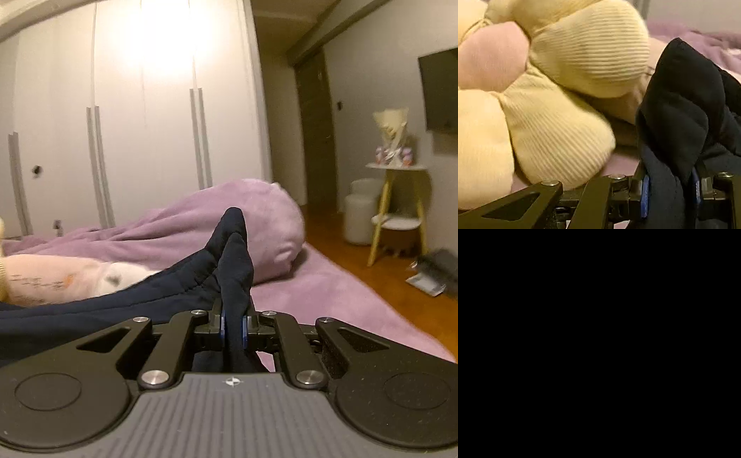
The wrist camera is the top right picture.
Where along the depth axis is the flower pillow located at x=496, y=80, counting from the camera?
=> 46.5 centimeters.
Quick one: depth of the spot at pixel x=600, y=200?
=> 8.9 centimeters.
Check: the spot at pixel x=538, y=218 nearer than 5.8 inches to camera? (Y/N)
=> Y.
